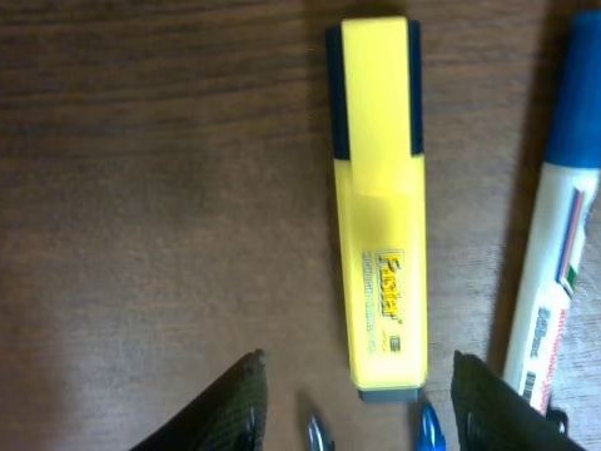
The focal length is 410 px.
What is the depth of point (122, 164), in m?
0.122
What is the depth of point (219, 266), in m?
0.133
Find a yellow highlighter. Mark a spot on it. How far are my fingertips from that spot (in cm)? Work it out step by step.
Where the fingertips would meet: at (361, 373), depth ≈ 9.5 cm
Yellow highlighter: at (372, 44), depth ≈ 9.7 cm
Ahead = object depth - fingertip depth = 9.7 - 9.5 = 0.2 cm
Right of the fingertips ≈ 0.3 cm
Down from the fingertips ≈ -7.8 cm
Total distance = √(ahead² + right² + down²) = √(0.2² + 0.3² + (-7.8)²) = 7.8 cm
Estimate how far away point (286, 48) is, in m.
0.112
